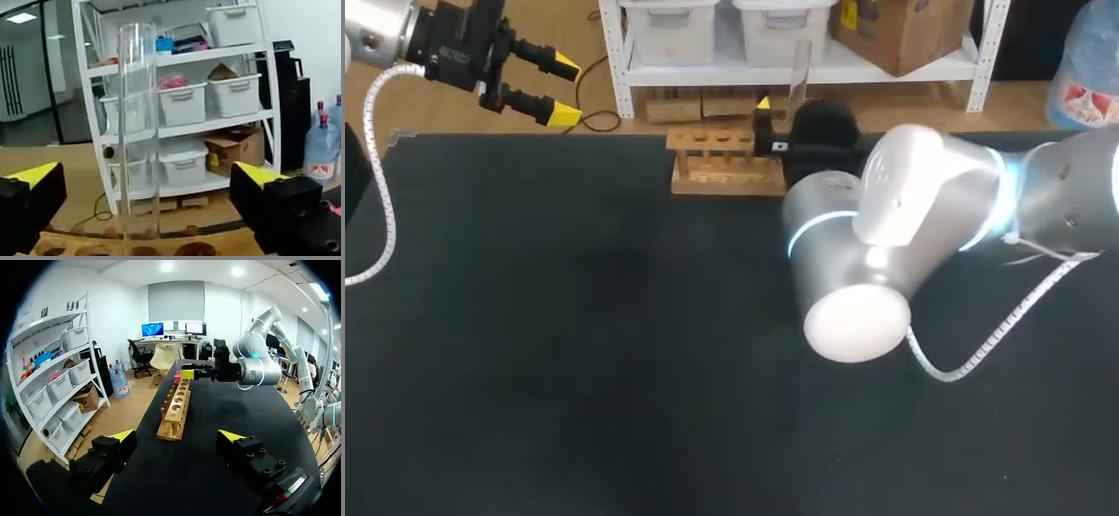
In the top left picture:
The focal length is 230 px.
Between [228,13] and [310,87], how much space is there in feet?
2.806

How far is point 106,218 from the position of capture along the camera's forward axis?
4.964 ft

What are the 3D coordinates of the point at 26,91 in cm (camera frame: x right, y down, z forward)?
(-226.7, -49.5, 312.1)

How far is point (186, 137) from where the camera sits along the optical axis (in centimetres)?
169.0

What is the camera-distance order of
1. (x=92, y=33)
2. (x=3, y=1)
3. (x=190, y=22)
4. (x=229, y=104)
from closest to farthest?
(x=229, y=104) → (x=92, y=33) → (x=190, y=22) → (x=3, y=1)

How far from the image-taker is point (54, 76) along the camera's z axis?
3057 millimetres

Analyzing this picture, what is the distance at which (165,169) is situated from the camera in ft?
4.733

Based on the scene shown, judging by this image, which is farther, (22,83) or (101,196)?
(22,83)

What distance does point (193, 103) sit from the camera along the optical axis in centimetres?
131.7

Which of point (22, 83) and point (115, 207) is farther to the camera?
point (22, 83)

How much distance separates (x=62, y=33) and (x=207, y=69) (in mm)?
2341

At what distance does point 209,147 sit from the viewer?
1535 mm

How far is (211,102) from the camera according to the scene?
1.476m

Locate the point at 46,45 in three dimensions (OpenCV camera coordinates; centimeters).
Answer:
(-184.4, -116.6, 291.1)

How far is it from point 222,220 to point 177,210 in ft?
1.050

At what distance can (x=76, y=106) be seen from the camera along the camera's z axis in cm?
317.8

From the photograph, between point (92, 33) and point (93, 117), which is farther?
point (92, 33)

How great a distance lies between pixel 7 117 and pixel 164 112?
3.301 m

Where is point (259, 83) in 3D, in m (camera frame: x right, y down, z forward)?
(0.668, -0.308, 1.614)

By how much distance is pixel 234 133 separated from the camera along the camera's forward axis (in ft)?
5.068

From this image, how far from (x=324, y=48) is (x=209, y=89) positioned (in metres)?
1.292

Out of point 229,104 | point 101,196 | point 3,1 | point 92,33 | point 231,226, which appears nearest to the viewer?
point 231,226

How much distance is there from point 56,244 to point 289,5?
215.8cm
